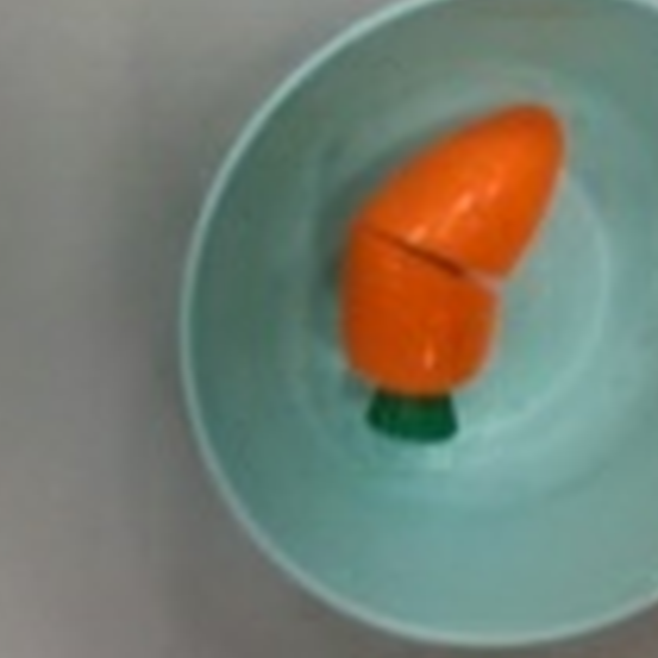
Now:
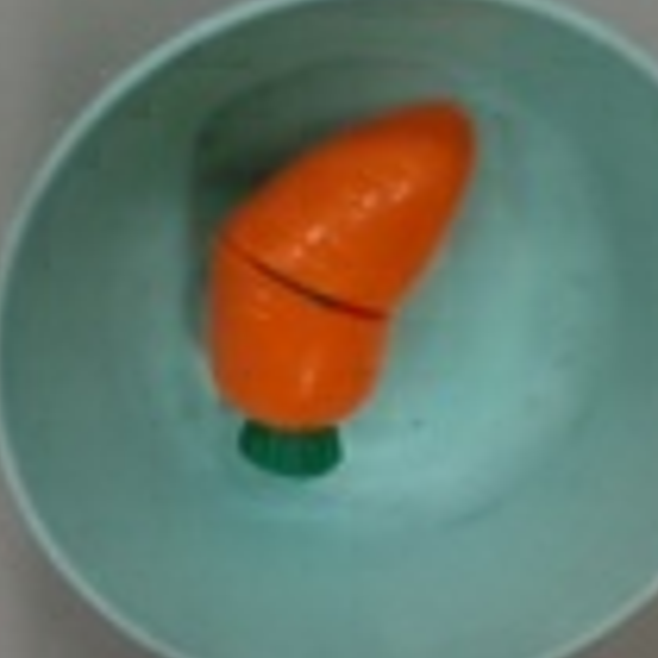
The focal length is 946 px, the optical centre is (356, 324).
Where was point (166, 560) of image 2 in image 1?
[314, 516]
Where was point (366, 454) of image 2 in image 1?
[475, 431]
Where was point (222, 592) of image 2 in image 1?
[364, 545]
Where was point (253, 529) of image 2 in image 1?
[382, 498]
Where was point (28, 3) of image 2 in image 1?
[178, 50]
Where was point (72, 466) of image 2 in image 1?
[235, 429]
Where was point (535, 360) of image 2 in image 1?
[624, 336]
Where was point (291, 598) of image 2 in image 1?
[424, 553]
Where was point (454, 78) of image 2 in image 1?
[541, 85]
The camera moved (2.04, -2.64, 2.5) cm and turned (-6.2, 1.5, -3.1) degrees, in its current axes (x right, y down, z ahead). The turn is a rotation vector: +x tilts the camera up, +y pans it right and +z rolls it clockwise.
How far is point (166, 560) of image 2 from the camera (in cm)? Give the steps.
Match in image 1: (314, 516)
Lens distortion: small
Corrected for the turn = (314, 516) rotated by (6.2, -1.5, 3.1) degrees = (283, 408)
Disparity in y = 408 - 560 = -152 px
Pixels from centre = 408 - 324 = 84 px
Depth = (focal length × move down - pixels from centre × move ahead) / disparity = (946 × (-2.64) - 84 × 2.5) / (-152) = (-2497.44 - 210) / (-152) = -2707.44 / (-152) = 17.8 cm
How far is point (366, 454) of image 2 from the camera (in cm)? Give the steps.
Match in image 1: (475, 431)
Lens distortion: small
Corrected for the turn = (475, 431) rotated by (6.2, -1.5, 3.1) degrees = (446, 334)
Disparity in y = 334 - 454 = -120 px
Pixels from centre = 334 - 324 = 10 px
Depth = (focal length × move down - pixels from centre × move ahead) / disparity = (946 × (-2.64) - 10 × 2.5) / (-120) = (-2497.44 - 25) / (-120) = -2522.44 / (-120) = 21.0 cm
